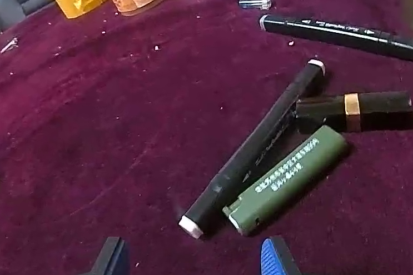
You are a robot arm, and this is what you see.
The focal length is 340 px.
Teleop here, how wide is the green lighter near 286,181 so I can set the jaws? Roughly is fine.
Looks like 2cm.
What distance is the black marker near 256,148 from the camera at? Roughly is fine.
Maybe 20cm.
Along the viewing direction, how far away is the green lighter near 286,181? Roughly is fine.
Approximately 18cm.
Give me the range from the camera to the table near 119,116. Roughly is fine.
I'd say 30cm.
